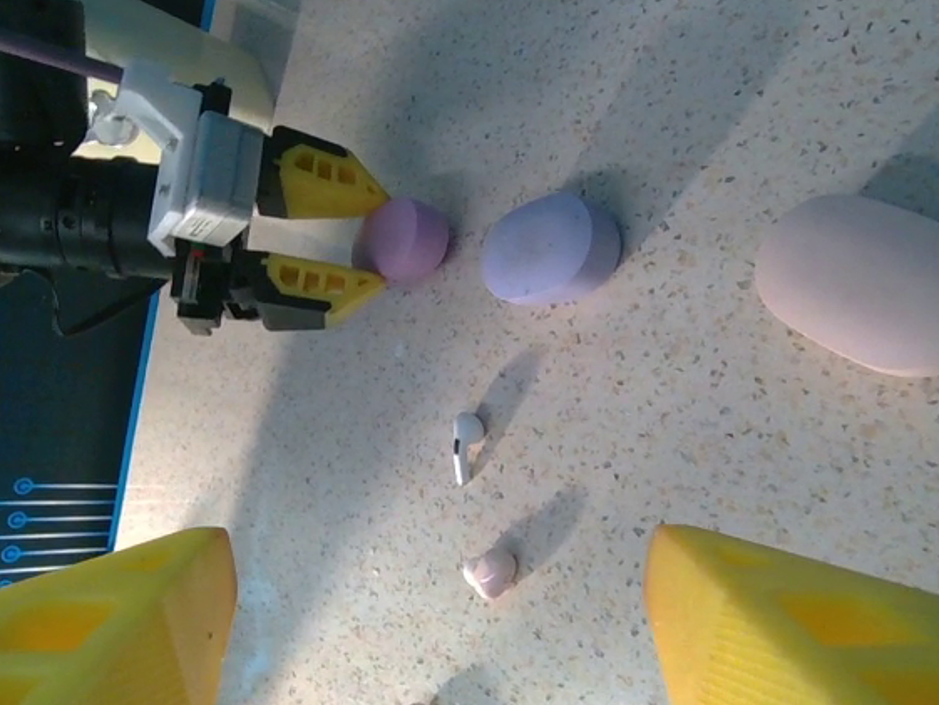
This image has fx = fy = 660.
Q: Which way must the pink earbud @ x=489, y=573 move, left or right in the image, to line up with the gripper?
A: left
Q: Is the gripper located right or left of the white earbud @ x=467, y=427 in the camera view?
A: left
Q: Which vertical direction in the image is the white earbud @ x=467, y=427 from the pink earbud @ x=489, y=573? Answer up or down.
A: up
